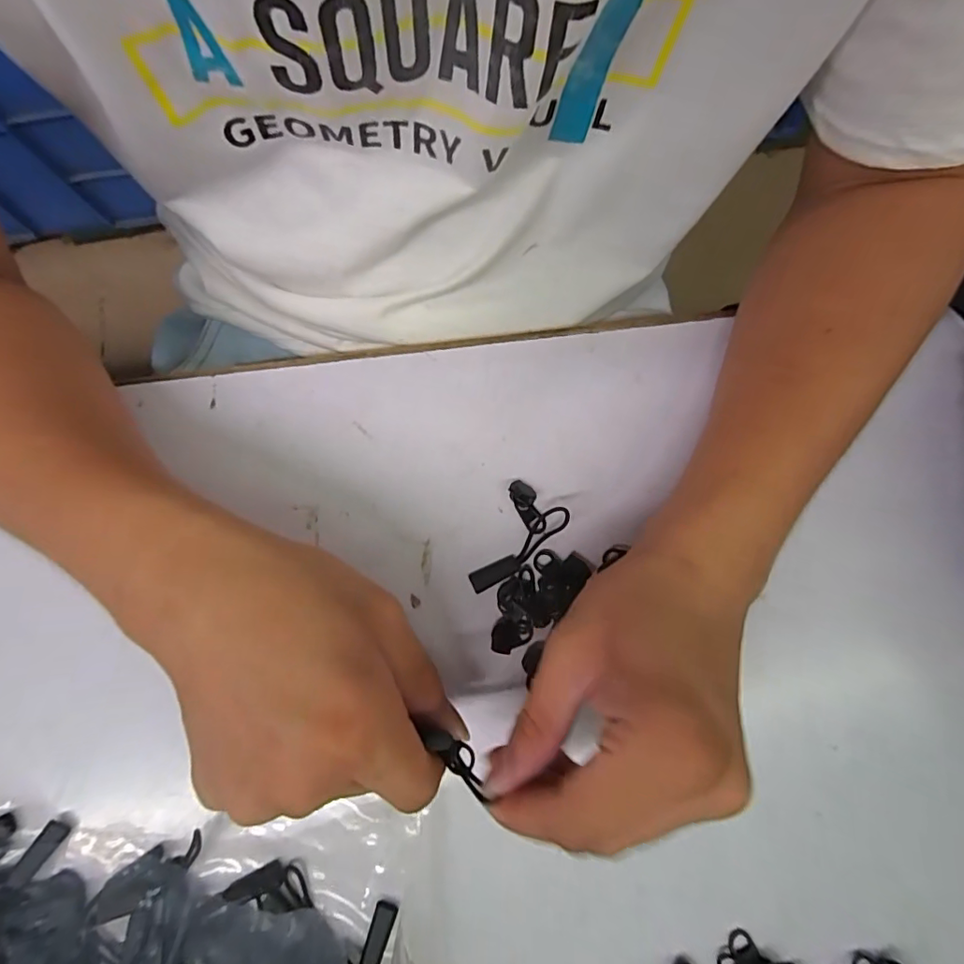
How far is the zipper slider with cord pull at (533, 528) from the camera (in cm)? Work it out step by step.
Edge pixels: (527, 484), (477, 594)
Actual size ≈ 5.7 cm
Size in the image = √((527 - 477)² + (594 - 484)²) = 121 px
Focal length ≈ 520 px
Depth = focal length · actual size / size in the image = 520 · 5.7 / 121 = 24.5 cm
